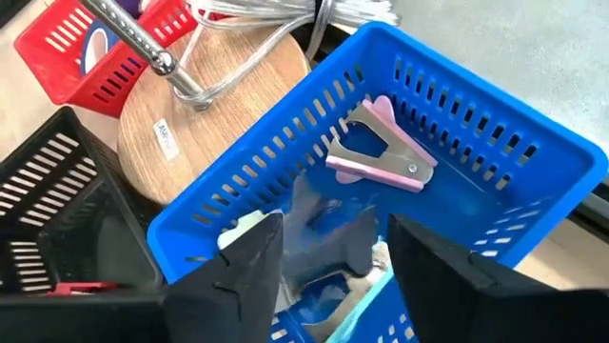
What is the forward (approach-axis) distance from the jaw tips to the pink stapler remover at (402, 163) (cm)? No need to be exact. about 6cm
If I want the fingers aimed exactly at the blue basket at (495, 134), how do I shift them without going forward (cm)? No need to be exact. 7cm right; 2cm up
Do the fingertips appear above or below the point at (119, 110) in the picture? below
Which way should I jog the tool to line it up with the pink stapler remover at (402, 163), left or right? right
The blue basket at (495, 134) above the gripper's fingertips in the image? yes
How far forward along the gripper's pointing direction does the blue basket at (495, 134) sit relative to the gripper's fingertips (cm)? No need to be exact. about 3cm
